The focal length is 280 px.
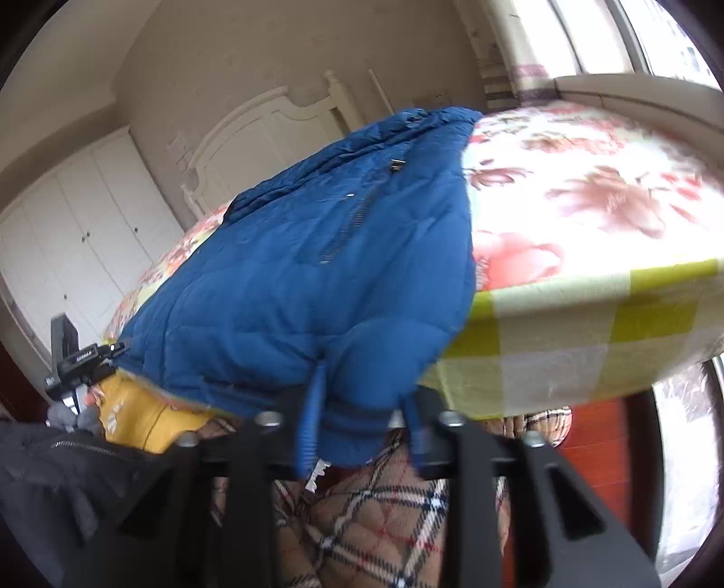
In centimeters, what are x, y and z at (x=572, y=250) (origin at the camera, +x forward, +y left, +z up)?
(9.1, -8.7, 2.1)

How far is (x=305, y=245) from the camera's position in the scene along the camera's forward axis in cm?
17.2

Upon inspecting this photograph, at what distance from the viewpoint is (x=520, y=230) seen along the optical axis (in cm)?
11.6

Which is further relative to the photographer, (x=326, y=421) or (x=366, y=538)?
(x=366, y=538)

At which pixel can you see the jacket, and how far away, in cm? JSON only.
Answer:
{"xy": [317, 272], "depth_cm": 14.0}

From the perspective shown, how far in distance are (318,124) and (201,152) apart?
3.191 feet

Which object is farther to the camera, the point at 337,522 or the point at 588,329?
the point at 337,522

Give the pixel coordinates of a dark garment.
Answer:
[50, 480]

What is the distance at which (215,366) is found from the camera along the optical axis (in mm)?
144

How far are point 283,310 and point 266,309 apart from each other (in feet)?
0.04

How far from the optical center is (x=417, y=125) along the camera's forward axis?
322 millimetres

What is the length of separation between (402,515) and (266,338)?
16.8 centimetres

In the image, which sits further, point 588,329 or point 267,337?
point 267,337

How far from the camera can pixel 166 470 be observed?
51 millimetres

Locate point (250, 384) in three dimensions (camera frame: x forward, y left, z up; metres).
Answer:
(0.133, 0.057, -0.043)

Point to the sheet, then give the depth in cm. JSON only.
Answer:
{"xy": [588, 204], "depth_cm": 10.5}

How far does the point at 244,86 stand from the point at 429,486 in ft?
6.25

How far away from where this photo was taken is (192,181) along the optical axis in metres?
1.78

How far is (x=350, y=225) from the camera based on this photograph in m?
0.17

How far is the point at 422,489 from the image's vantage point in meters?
0.19
